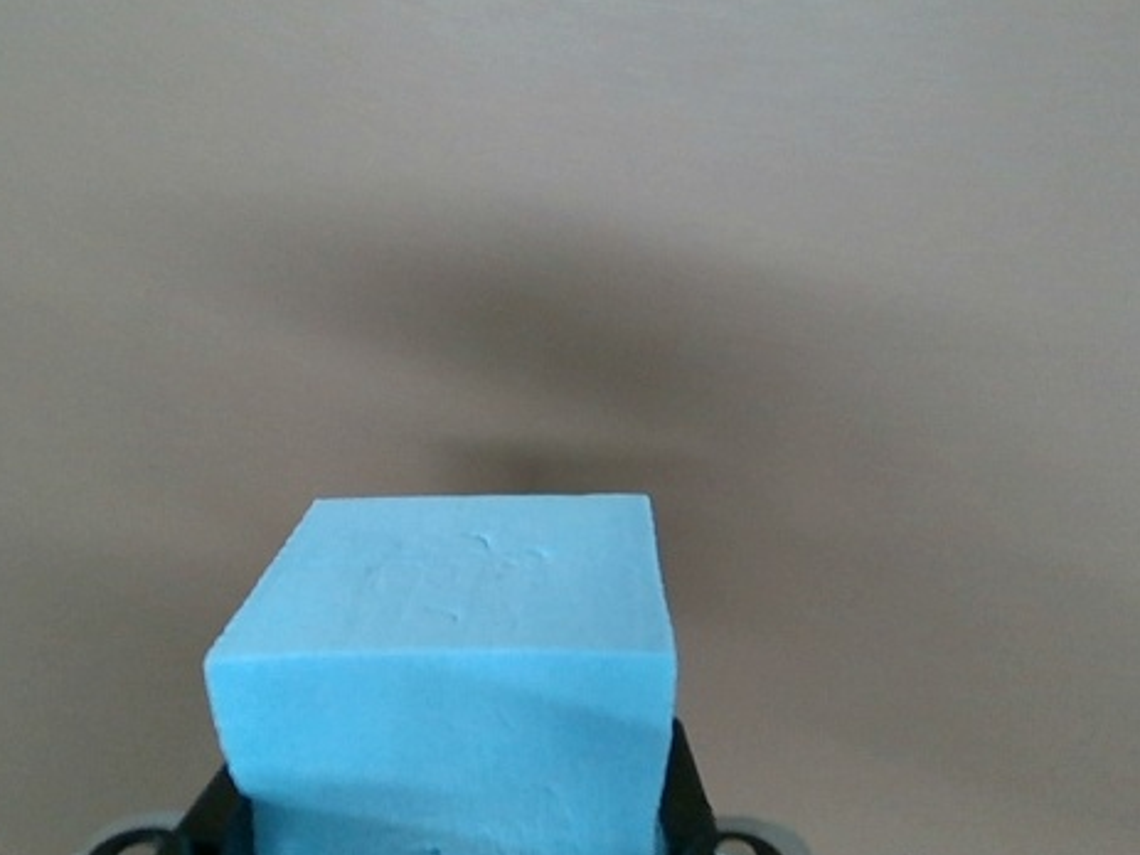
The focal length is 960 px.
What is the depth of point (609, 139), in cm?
25.6
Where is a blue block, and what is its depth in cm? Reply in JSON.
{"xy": [439, 678], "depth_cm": 12.3}
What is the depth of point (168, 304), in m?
0.279
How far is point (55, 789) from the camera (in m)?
0.332
